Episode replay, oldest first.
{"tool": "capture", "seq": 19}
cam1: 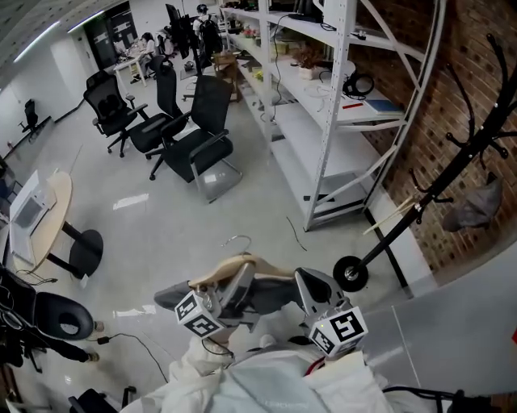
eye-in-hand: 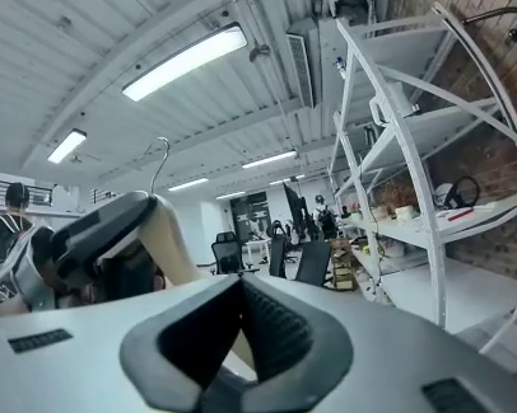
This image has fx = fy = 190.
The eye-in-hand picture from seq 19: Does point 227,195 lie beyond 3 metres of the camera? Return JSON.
{"value": true}
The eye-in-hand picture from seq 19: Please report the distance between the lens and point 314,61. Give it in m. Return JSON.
{"value_m": 1.63}
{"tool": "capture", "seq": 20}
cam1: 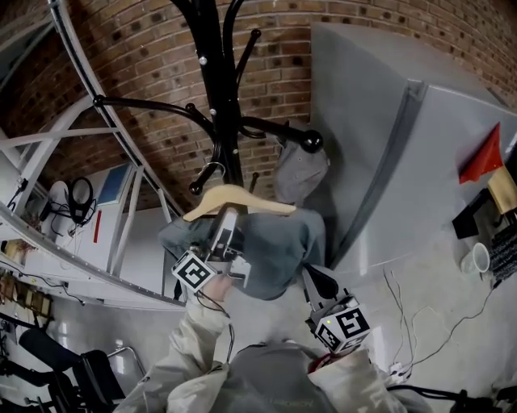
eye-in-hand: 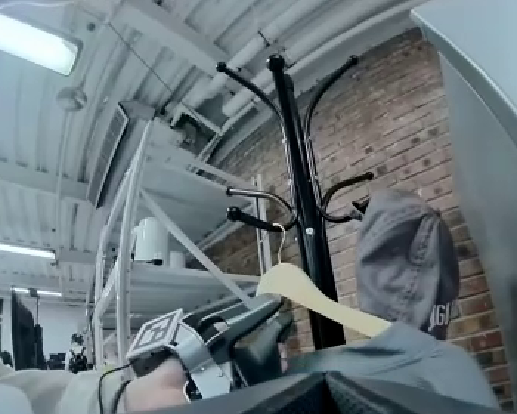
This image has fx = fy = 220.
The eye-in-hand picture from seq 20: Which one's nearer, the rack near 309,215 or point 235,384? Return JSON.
{"value": "point 235,384"}
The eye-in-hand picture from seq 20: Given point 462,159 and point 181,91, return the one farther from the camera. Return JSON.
{"value": "point 181,91"}
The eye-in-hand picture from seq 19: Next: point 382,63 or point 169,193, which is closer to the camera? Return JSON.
{"value": "point 382,63"}
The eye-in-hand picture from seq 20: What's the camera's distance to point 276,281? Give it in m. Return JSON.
{"value_m": 0.30}
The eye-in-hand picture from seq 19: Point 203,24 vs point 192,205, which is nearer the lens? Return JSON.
{"value": "point 203,24"}
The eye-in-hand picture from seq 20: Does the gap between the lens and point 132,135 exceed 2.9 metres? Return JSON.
{"value": false}
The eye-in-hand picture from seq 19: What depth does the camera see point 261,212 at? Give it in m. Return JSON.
{"value_m": 4.40}
